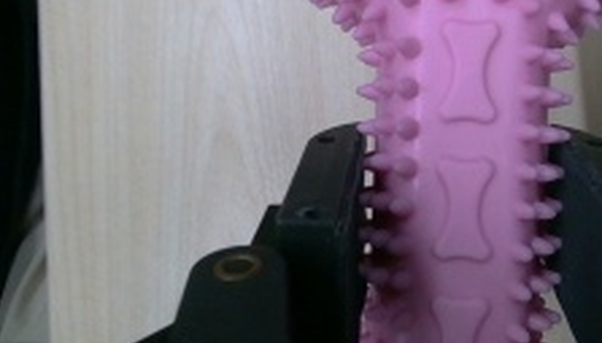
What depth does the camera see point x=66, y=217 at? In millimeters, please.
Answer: From the viewpoint of this photo, point x=66, y=217 is 232 mm away.
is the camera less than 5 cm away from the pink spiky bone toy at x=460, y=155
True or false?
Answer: False
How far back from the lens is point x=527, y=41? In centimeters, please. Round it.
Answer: From the lens, point x=527, y=41 is about 8 cm away.
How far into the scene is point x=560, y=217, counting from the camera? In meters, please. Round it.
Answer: The z-distance from the camera to point x=560, y=217 is 0.08 m.
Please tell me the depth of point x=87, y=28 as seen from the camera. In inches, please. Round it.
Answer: Relative to the camera, point x=87, y=28 sits at a depth of 9 in.
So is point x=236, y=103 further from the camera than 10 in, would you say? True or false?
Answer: False
